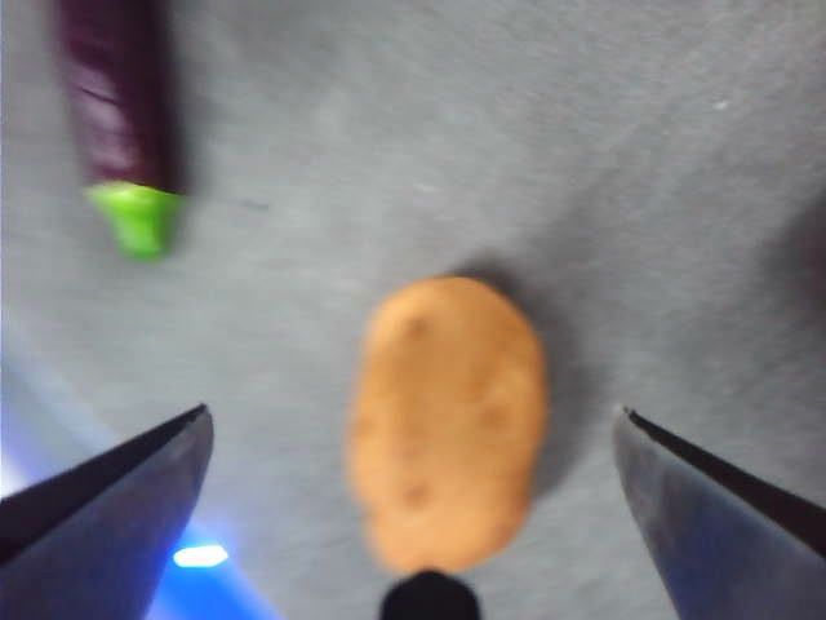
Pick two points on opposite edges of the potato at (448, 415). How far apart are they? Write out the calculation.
True size ≈ 8.9 cm
Edge pixels: (427, 567), (468, 278)
Size in pixels = √((468 − 427)² + (567 − 278)²) = 292 px
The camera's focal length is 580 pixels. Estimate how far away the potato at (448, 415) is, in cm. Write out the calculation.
Distance from the camera = focal length × true size ÷ size in pixels = 580 × 8.9 ÷ 292 = 17.7 cm
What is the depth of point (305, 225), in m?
0.24
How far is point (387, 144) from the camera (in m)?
0.23
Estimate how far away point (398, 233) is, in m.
0.23
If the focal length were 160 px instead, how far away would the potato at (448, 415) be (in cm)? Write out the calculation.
Distance from the camera = focal length × true size ÷ size in pixels = 160 × 8.9 ÷ 292 = 4.9 cm
